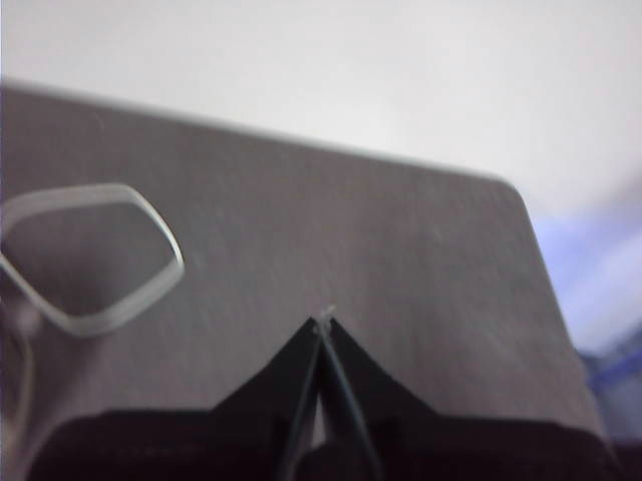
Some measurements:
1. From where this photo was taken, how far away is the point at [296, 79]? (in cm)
70.9 cm
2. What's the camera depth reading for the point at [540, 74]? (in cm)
69.1 cm
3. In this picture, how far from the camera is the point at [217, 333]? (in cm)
57.8 cm
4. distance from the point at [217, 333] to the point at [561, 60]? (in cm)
62.6 cm
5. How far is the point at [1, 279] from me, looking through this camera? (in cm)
55.2 cm
